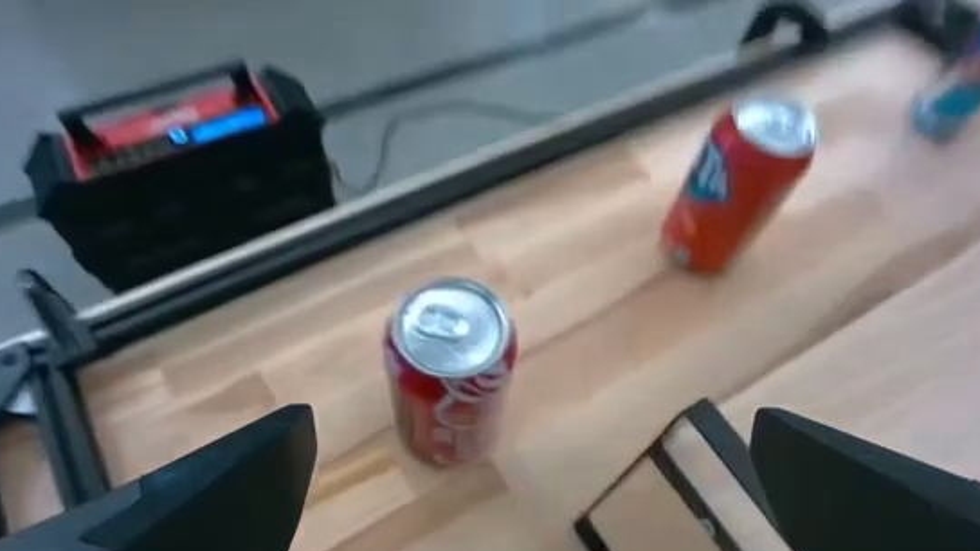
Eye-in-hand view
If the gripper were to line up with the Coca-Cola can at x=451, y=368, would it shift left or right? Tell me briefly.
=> From the hand's current position, the Coca-Cola can at x=451, y=368 is to the left.
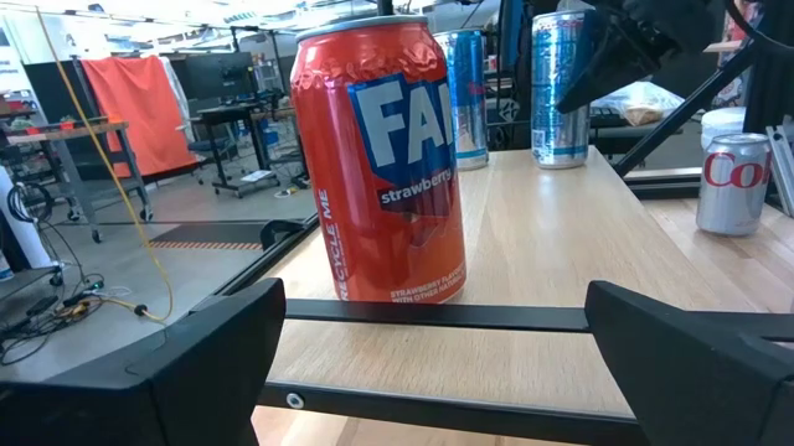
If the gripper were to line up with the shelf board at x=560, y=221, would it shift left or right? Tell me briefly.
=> From the hand's current position, the shelf board at x=560, y=221 is to the right.
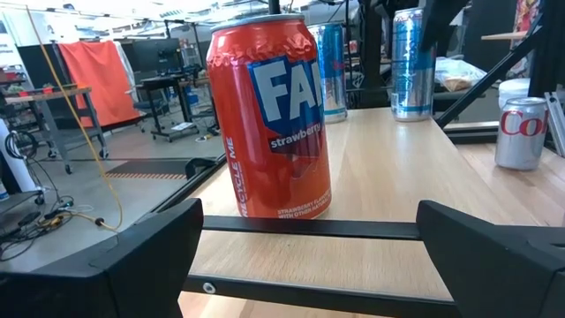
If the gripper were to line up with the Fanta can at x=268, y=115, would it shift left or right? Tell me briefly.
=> From the hand's current position, the Fanta can at x=268, y=115 is to the left.
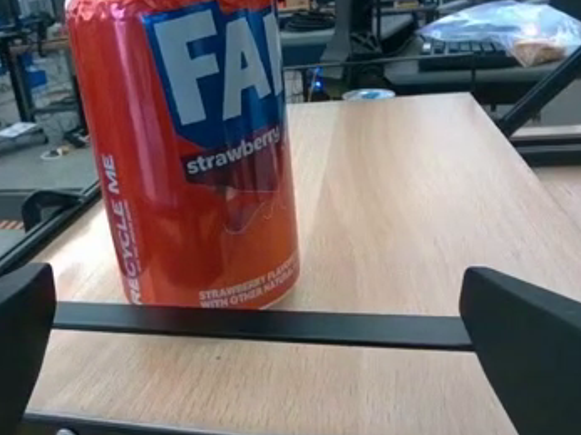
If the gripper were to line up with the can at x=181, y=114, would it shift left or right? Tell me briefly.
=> From the hand's current position, the can at x=181, y=114 is to the left.
